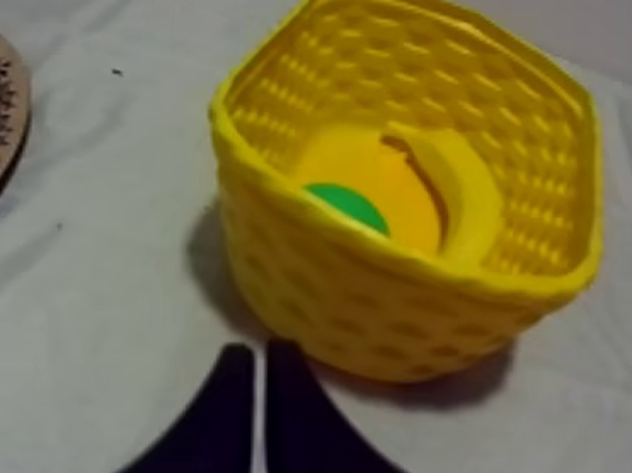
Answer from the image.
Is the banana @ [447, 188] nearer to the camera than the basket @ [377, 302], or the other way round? basket
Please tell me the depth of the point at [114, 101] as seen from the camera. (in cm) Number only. 40.6
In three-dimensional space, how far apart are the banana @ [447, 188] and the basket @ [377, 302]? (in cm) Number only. 15.7
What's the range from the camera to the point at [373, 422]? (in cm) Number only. 29.8
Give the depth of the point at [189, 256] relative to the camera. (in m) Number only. 0.337
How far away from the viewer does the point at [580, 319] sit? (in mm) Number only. 377
